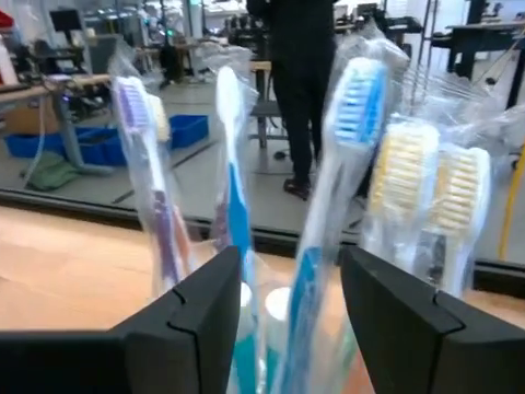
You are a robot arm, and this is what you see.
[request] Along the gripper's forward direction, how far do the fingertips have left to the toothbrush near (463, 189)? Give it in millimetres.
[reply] The toothbrush near (463, 189) is 15 millimeters ahead.
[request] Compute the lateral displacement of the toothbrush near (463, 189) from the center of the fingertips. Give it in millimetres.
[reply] About 58 millimeters to the right.
